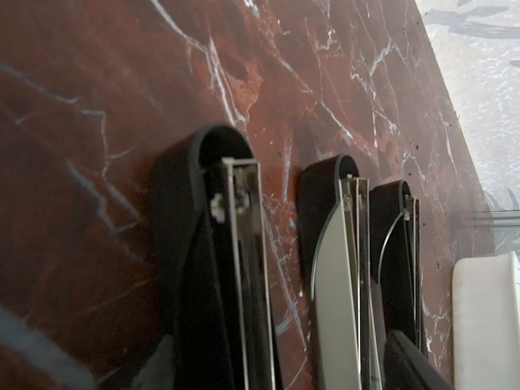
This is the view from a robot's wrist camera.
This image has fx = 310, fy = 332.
Which direction and how far sideways to align the fingertips with the grey strip @ (23, 339) (mm)? Something like 59 mm left.
image from the wrist: is it up or down to get on the grey strip @ (23, 339) It's up.
